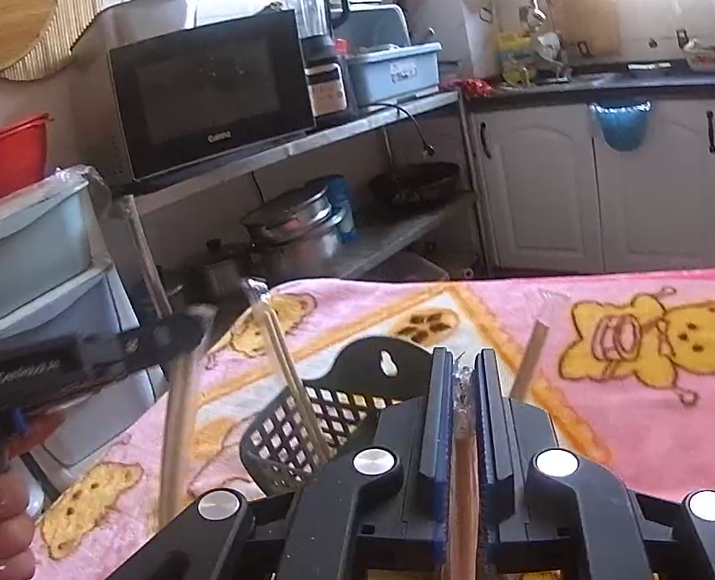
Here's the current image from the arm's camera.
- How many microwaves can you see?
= Just one.
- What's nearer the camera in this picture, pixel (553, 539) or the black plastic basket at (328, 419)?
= pixel (553, 539)
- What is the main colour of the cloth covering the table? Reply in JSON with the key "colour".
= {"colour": "pink"}
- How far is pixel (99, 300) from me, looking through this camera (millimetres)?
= 851
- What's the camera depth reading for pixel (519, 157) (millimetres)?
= 1539
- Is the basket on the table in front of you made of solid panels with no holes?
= No, its sides have lattice holes.
